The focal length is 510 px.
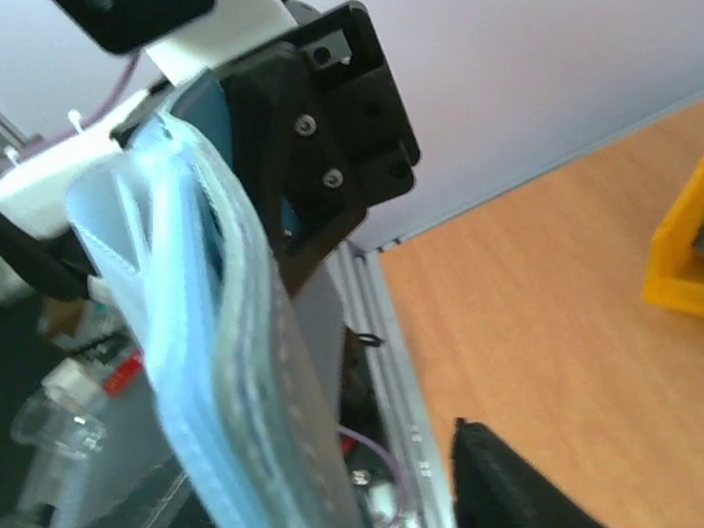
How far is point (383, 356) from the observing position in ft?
2.099

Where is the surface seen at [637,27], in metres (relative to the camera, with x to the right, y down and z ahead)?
(0.381, -0.316, 0.686)

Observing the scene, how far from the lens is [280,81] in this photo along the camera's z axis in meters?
0.154

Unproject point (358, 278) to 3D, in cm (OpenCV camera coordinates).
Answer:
(0.9, 2.1, 75.6)

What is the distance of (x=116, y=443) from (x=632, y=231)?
0.756 metres

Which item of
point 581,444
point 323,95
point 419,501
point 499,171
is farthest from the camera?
point 499,171

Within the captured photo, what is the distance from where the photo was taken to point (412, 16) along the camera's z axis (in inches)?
24.77

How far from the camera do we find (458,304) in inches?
25.21

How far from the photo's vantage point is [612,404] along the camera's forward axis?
1.572 feet

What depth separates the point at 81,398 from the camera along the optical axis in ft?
2.618

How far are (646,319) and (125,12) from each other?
537mm

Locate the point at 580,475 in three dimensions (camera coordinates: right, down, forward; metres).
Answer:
(0.202, 0.187, 0.451)

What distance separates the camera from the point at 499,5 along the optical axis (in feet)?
2.096

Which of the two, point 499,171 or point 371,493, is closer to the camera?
point 371,493

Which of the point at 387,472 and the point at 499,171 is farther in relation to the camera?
the point at 499,171

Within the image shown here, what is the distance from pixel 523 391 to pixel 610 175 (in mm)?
325

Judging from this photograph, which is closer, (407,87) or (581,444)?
(581,444)

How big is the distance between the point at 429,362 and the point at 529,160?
38.0cm

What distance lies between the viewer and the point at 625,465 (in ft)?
1.446

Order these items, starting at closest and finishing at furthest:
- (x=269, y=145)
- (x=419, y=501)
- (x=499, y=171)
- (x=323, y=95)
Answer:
(x=269, y=145), (x=323, y=95), (x=419, y=501), (x=499, y=171)

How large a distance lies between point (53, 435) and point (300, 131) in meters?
0.774

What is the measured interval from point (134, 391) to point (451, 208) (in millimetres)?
581

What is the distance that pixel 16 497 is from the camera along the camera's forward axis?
774 millimetres
